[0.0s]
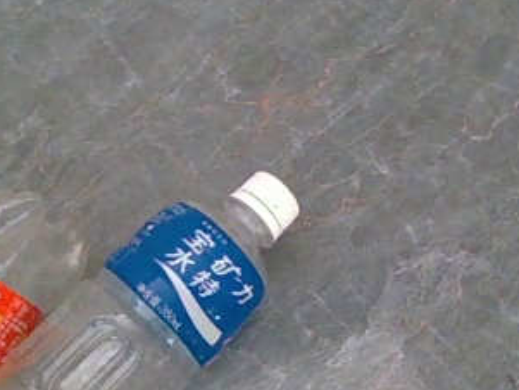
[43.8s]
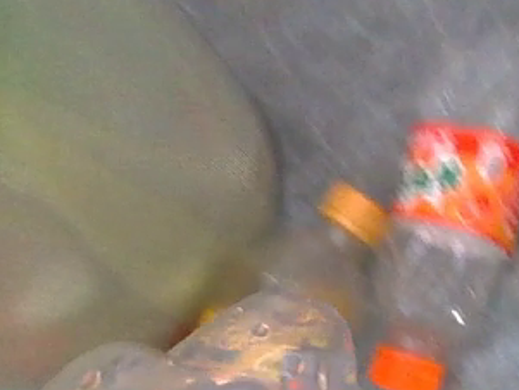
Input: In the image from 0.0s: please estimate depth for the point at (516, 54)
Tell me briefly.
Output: The point at (516, 54) is at a depth of 0.417 m.
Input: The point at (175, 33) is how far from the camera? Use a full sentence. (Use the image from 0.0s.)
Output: Looking through the camera, the point at (175, 33) is about 0.438 m away.
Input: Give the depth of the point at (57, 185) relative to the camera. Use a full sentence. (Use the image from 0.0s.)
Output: The distance between the lens and the point at (57, 185) is 0.385 m.
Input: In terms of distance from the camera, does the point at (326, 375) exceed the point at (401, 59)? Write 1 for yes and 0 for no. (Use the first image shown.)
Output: 0
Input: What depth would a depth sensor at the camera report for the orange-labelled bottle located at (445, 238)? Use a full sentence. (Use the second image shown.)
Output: The camera's distance to the orange-labelled bottle located at (445, 238) comes out to 0.271 m.
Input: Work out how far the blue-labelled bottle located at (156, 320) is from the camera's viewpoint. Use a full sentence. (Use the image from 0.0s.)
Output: The camera is separated from the blue-labelled bottle located at (156, 320) by 0.281 m.
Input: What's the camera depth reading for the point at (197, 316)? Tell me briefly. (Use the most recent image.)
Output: The depth of the point at (197, 316) is 0.312 m.
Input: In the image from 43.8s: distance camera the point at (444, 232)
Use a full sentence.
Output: The camera sees the point at (444, 232) at a depth of 0.271 m.
